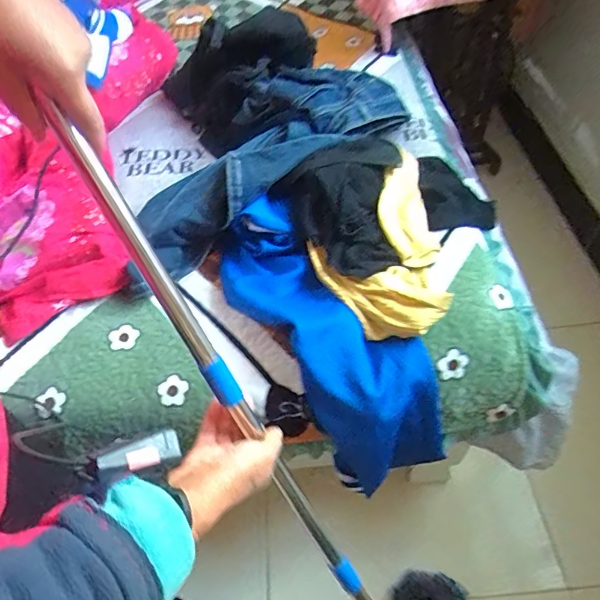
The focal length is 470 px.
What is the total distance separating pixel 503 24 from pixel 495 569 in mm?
1299

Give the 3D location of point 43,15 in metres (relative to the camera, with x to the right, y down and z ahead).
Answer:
(-0.174, -0.193, 0.316)

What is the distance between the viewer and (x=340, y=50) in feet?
4.147

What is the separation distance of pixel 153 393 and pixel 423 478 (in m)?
0.672

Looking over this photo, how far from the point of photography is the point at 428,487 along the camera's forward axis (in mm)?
1046

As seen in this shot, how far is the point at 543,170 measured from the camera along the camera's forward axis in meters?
1.607

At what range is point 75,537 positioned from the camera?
0.982 ft

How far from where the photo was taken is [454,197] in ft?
2.702

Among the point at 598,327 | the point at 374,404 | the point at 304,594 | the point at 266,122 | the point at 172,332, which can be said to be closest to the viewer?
the point at 374,404

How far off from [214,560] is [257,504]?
0.135 meters

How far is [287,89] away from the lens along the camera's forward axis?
88.1cm

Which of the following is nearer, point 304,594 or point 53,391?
point 53,391

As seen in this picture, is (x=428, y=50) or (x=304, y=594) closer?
(x=304, y=594)

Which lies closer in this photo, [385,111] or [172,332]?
[172,332]

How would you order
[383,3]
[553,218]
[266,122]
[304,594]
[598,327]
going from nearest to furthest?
[266,122]
[304,594]
[383,3]
[598,327]
[553,218]

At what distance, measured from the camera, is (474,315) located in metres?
0.678

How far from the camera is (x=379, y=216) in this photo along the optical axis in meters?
0.752

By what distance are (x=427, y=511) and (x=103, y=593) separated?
89.4 cm

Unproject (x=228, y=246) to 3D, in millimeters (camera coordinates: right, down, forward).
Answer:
(-120, -90, 777)

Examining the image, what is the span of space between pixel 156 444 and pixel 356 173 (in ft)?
1.791

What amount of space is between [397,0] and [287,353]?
0.899 metres

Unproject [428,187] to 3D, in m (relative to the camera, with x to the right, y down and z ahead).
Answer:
(0.229, -0.200, 0.828)

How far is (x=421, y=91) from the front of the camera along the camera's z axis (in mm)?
1139
